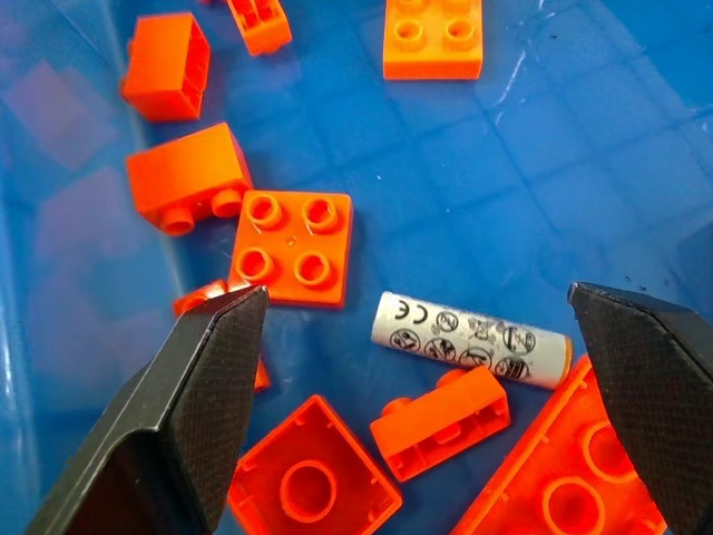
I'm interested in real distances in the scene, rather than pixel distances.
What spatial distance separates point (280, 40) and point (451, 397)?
133 mm

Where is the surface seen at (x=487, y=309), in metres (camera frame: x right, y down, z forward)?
(0.039, 0.012, 0.126)

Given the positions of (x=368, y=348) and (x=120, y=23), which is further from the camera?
(x=120, y=23)

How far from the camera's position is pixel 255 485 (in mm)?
104

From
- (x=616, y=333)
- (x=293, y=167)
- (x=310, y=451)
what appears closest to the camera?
(x=616, y=333)

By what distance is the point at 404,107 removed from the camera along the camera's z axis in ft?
0.49

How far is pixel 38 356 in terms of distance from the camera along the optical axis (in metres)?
0.11

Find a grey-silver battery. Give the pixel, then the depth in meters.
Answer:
[468, 340], 0.114 meters

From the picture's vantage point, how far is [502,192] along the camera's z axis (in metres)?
0.14

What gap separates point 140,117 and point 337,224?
8.3cm

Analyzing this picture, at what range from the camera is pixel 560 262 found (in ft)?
0.42

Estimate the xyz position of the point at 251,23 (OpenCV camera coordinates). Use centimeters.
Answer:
(-3.5, -8.5, 15.2)

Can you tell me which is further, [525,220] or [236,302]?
[525,220]

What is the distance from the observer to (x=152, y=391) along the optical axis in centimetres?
6.3

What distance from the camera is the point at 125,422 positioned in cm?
5.9

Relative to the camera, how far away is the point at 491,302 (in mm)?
127

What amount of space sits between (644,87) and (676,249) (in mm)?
57
